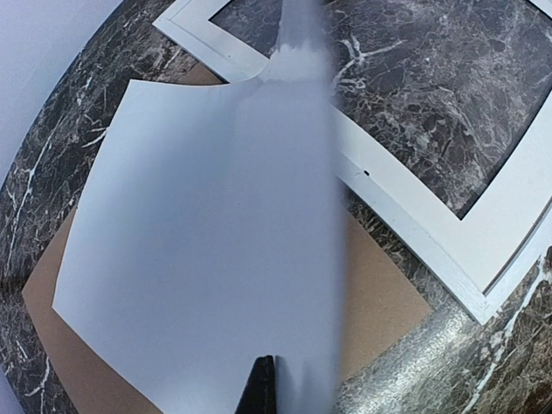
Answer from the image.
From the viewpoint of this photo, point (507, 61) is 19.0 cm away.
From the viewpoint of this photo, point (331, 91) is 23.1 cm away.
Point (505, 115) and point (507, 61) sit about 5.8 cm from each other.
